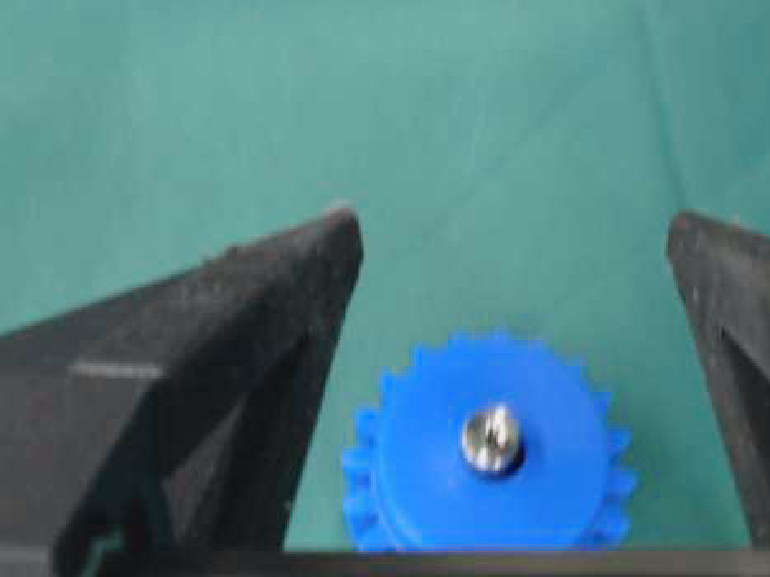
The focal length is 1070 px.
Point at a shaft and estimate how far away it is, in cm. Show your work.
Pixel: (488, 437)
Endpoints: (491, 404), (491, 473)
Size in pixels = 473 - 404 = 69 px
Actual size: about 1.4 cm
Depth = focal length * actual size / size in pixels = 1070 * 1.4 / 69 = 21.7 cm
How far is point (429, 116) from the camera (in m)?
0.315
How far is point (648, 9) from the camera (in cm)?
34.4
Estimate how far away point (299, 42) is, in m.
0.325
